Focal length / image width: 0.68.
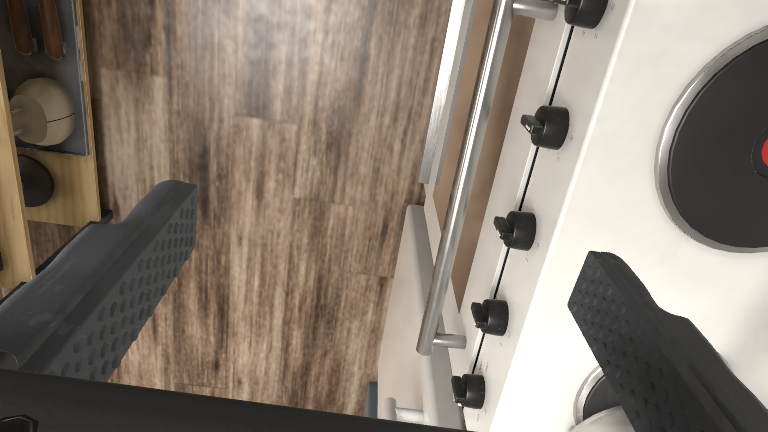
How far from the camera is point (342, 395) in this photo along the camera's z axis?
1.738m

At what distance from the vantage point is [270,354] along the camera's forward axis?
65.48 inches

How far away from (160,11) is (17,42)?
0.301m

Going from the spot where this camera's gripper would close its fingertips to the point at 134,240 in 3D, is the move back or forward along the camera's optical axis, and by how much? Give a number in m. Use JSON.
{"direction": "back", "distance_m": 0.040}

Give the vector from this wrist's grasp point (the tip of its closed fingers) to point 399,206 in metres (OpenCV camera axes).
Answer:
(0.040, -0.035, 1.291)

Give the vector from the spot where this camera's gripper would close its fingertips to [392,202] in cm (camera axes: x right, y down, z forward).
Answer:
(2.1, -4.6, 128.6)

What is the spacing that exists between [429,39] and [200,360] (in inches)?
46.82

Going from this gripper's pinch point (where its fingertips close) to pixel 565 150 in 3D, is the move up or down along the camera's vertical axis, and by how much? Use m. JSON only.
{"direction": "up", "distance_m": 0.065}

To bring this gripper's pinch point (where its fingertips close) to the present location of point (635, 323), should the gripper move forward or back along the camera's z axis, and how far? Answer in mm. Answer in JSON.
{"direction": "back", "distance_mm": 28}

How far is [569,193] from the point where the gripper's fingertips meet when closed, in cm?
32.4

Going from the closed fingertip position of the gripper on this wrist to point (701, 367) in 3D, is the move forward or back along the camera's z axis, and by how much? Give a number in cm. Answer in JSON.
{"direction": "back", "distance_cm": 4.4}

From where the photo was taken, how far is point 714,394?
0.332ft

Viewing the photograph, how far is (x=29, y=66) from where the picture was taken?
3.943 feet

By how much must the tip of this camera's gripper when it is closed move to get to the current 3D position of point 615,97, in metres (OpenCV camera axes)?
(0.174, -0.099, 0.250)

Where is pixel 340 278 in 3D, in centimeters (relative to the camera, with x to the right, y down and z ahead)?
(-12.7, 18.2, 154.3)

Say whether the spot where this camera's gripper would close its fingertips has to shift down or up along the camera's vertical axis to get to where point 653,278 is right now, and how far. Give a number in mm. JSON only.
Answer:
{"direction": "down", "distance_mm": 47}

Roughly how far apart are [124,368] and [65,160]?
0.731m

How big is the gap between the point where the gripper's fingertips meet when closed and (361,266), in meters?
1.382

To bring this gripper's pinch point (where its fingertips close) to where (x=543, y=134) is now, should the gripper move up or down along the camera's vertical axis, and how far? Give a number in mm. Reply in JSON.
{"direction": "up", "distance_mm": 79}

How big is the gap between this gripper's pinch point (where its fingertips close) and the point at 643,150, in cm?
34.3
